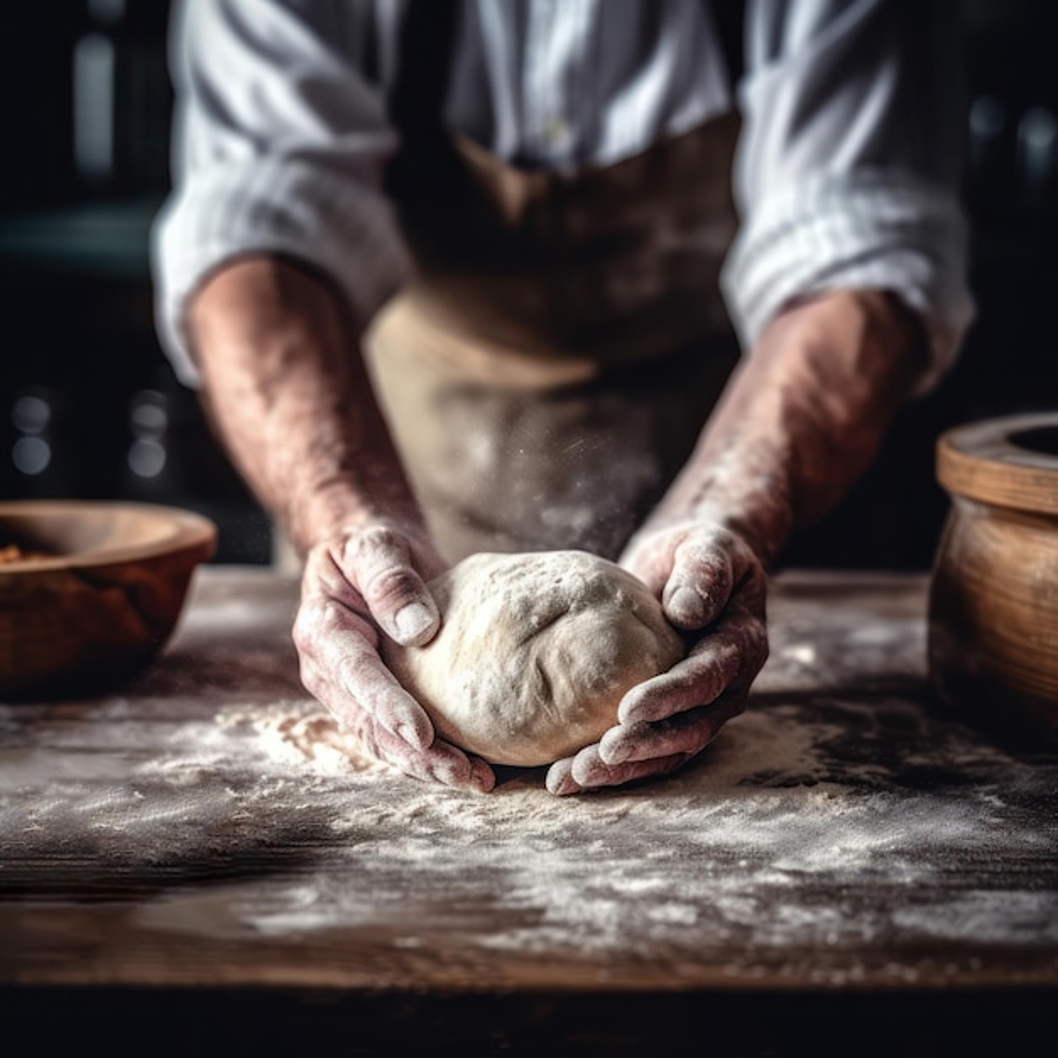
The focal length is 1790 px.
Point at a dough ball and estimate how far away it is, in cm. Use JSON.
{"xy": [534, 653], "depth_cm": 86.9}
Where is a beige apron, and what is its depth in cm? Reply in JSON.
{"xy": [556, 340], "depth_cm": 136.7}
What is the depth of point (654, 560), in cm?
94.5
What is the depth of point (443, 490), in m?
1.447
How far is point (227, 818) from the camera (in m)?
0.832
